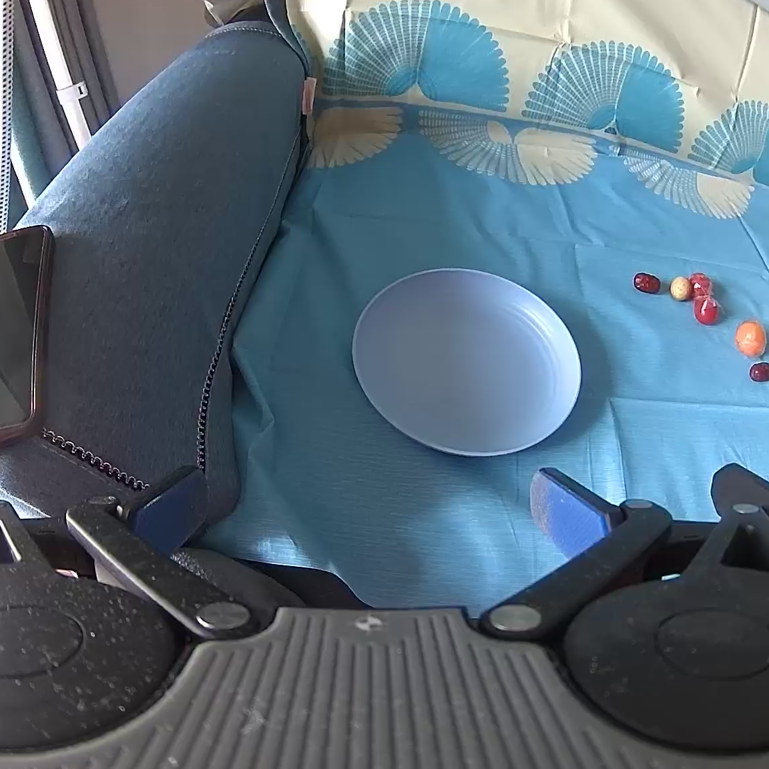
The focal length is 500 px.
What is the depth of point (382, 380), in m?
0.409
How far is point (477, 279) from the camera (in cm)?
47.2
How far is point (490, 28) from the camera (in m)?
0.571
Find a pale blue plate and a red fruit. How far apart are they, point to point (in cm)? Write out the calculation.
Pale blue plate: pixel (462, 359), depth: about 43.3 cm
Red fruit: pixel (647, 284), depth: about 49.0 cm
Offset across the image: about 24.2 cm
Depth offset = 49.0 - 43.3 = 5.7 cm
Total distance = sqrt(offset across the image^2 + depth offset^2) = sqrt(24.2^2 + 5.7^2) = 24.9 cm
